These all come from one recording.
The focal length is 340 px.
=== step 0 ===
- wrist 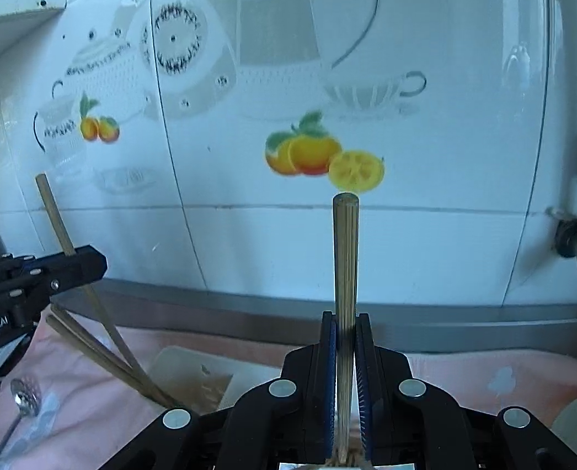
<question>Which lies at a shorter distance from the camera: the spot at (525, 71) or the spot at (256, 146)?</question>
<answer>the spot at (525, 71)</answer>
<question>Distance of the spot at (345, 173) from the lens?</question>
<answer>27.6 centimeters</answer>
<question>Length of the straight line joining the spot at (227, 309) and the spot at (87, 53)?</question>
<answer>32.0 centimeters</answer>
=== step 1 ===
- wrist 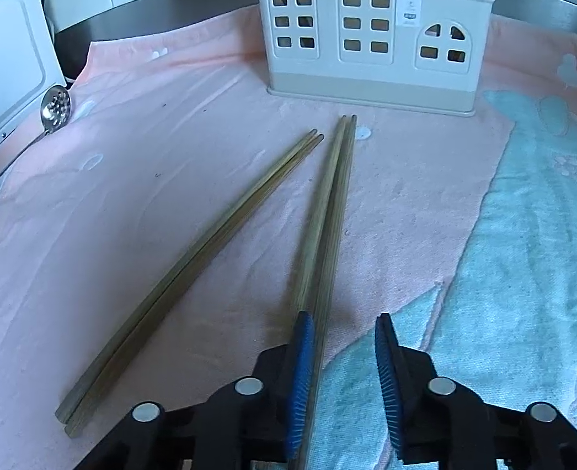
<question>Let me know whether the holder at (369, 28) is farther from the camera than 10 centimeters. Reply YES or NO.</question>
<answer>YES</answer>
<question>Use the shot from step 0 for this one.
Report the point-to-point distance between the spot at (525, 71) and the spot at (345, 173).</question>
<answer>17.2 centimeters</answer>
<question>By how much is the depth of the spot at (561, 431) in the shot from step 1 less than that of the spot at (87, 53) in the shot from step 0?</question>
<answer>22.8 centimeters</answer>
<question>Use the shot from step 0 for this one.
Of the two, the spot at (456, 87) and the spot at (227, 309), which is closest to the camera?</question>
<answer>the spot at (456, 87)</answer>
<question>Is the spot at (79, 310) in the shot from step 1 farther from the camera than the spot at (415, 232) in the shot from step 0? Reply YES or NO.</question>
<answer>NO</answer>
